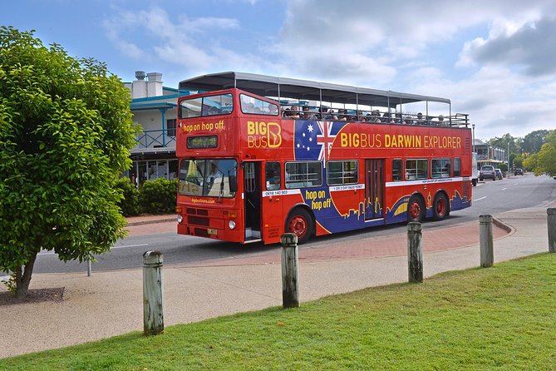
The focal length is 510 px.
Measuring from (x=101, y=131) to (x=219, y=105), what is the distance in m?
5.12

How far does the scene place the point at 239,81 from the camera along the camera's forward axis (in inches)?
508

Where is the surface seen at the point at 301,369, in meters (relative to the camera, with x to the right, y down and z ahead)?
(0.19, 1.54, 4.25)

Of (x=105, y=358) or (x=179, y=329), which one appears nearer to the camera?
(x=105, y=358)

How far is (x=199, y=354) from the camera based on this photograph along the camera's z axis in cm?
464

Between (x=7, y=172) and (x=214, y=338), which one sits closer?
(x=214, y=338)

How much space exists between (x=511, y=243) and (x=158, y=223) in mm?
13620

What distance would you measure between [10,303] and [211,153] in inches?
240

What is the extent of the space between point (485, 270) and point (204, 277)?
4.75m

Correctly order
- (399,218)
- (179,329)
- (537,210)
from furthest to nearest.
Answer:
(537,210) > (399,218) > (179,329)

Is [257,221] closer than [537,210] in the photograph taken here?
Yes

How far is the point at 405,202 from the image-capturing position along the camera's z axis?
17125 mm

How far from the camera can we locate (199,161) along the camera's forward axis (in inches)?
507

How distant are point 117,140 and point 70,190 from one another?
1.28 m

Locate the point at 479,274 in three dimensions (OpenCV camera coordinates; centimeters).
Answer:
(314, 139, 791)

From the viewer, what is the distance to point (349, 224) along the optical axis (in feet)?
49.2

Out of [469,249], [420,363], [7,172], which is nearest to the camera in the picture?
[420,363]

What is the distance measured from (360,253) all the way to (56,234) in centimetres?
676

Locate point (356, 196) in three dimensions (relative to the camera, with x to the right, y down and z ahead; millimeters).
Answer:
(2339, 336, 15188)

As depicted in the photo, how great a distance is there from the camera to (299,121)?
535 inches

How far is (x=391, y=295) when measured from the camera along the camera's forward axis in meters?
6.80

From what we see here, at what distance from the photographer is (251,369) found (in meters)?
4.28

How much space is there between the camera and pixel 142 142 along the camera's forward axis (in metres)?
34.2
